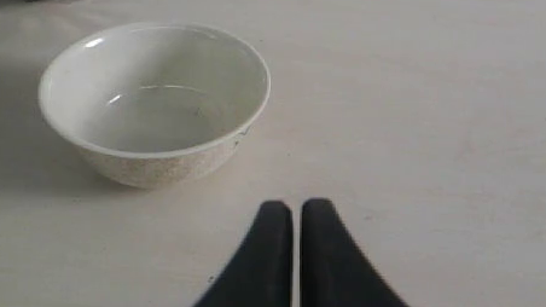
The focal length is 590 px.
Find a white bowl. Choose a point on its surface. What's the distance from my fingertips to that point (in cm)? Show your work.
Where the fingertips would meet: at (298, 241), depth ≈ 12.0 cm
White bowl: at (156, 102), depth ≈ 39.9 cm
Forward = object depth - fingertip depth = 39.9 - 12.0 = 27.9 cm
Right of the fingertips ≈ -9.7 cm
Down from the fingertips ≈ -1.9 cm
Total distance = √(forward² + right² + down²) = √(27.9² + (-9.7)² + (-1.9)²) = 29.6 cm
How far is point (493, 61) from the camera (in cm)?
49.9
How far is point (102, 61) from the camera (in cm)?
37.6
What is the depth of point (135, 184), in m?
0.326
